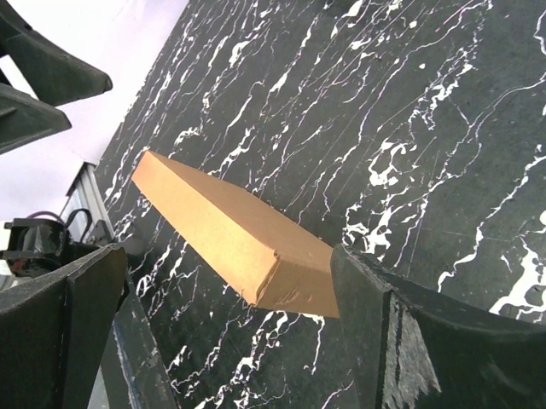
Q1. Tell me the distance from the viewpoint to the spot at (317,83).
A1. around 400 millimeters

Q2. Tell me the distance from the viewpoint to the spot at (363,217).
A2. around 317 millimeters

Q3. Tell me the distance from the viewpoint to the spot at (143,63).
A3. around 733 millimeters

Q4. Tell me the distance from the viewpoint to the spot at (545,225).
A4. around 235 millimeters

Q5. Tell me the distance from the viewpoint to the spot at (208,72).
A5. around 562 millimeters

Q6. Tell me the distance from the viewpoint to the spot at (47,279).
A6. around 97 millimeters

